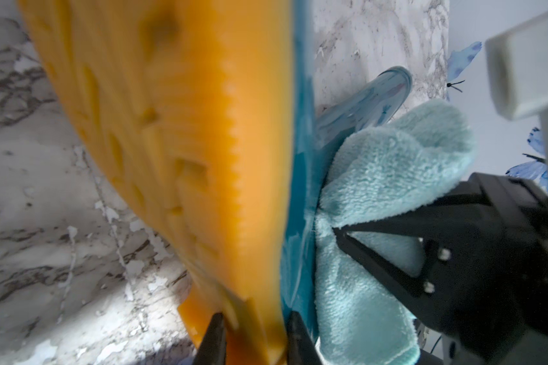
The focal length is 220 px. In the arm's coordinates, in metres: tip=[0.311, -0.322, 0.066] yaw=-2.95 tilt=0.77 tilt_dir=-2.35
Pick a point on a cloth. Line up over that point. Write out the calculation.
Cloth: pixel (399, 163)
Spot straight below the gripper: (196, 278)
Gap right in the picture: about 0.068 m
Gap up in the picture: about 0.065 m
Picture right, in the arm's axes = (cos(yaw), sin(yaw)) = (cos(-2.95), sin(-2.95)) = (-0.982, -0.190)
Picture up, in the arm's axes = (-sin(yaw), cos(yaw)) = (0.190, -0.982)
Move = gap right * picture right + gap up * picture up = 0.068 * (-0.982, -0.190) + 0.065 * (0.190, -0.982) = (-0.054, -0.077) m
Goal = tip + move = (0.311, -0.322) + (-0.054, -0.077) = (0.257, -0.399) m
Distance to move = sqrt((-0.054)^2 + (-0.077)^2) = 0.094 m
Lined up to begin with (within 0.02 m)? 0.094 >= 0.02, so no
